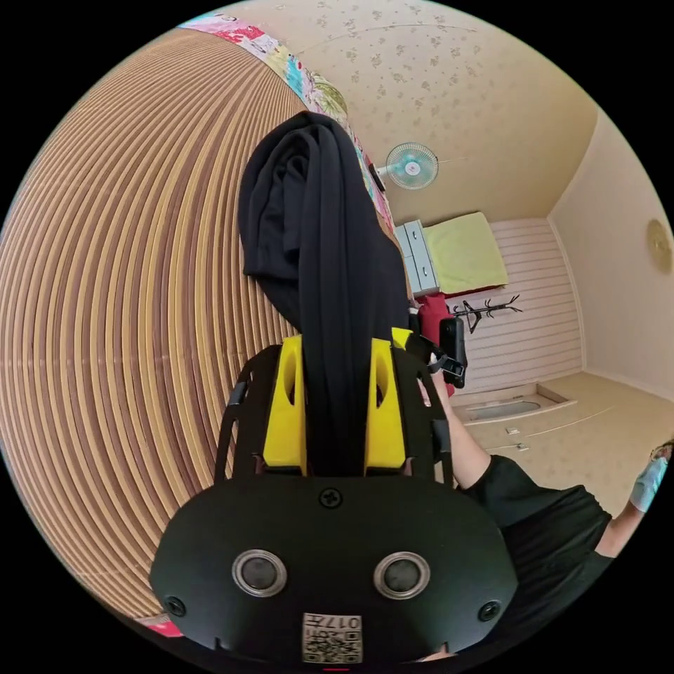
### I'd like the distance from the camera to the surface at x=268, y=335. Measure in centimeters.
Roughly 17.2 cm

### Report the depth value at the surface at x=245, y=472. Measure in centimeters.
Roughly 5.6 cm

### Is it the surface at x=252, y=335 or the surface at x=383, y=420 that's farther from the camera?
The surface at x=252, y=335

### Where along the depth axis is the surface at x=204, y=267, counting from the camera? Measure in centimeters.
Roughly 12.1 cm

### What is the Euclidean distance between the surface at x=222, y=275 and the surface at x=210, y=415? Measure in centimeters.
Roughly 10.6 cm

